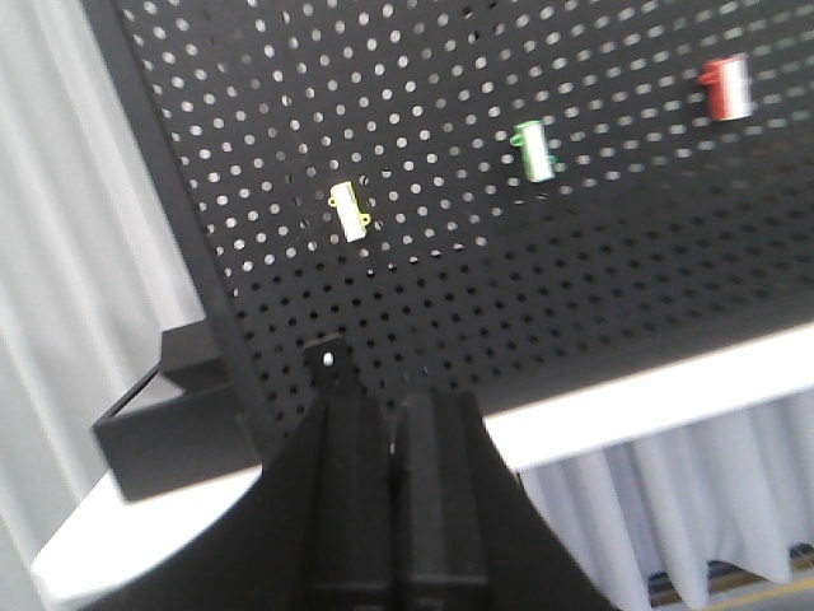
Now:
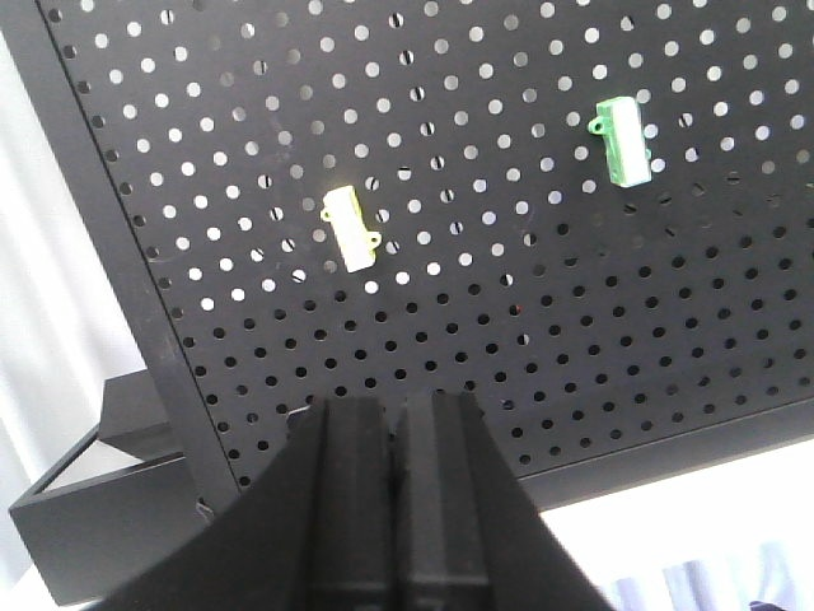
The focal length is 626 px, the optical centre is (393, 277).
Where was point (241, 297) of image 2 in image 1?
[271, 261]
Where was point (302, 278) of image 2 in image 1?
[314, 247]
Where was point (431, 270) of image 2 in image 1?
[406, 240]
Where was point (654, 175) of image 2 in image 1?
[557, 173]
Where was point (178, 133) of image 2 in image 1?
[229, 145]
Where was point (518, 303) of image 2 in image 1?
[467, 264]
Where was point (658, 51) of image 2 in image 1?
[556, 90]
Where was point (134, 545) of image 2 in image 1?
[186, 455]
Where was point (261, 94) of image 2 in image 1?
[287, 119]
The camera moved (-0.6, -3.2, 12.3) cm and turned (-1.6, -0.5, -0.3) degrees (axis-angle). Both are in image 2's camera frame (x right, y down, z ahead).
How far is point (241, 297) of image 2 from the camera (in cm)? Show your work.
In image 1: (271, 261)
Lens distortion: small
Without the rotation = (271, 261) rotated by (1.6, 0.5, 0.3) degrees = (277, 243)
Disparity in y = 243 − 297 = -54 px
Pixels from centre = 243 − 277 = -34 px
Depth = (focal length × move down − pixels from centre × move ahead) ÷ disparity = (626 × (-3.2) − (-34) × 12.3) ÷ (-54) = (-2003.2 − (-418.2)) ÷ (-54) = -1585 ÷ (-54) = 29.4 cm
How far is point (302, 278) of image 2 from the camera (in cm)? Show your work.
In image 1: (314, 247)
Lens distortion: small
Without the rotation = (314, 247) rotated by (1.6, 0.5, 0.3) degrees = (320, 229)
Disparity in y = 229 − 278 = -49 px
Pixels from centre = 229 − 277 = -48 px
Depth = (focal length × move down − pixels from centre × move ahead) ÷ disparity = (626 × (-3.2) − (-48) × 12.3) ÷ (-49) = (-2003.2 − (-590.4)) ÷ (-49) = -1412.8 ÷ (-49) = 28.8 cm
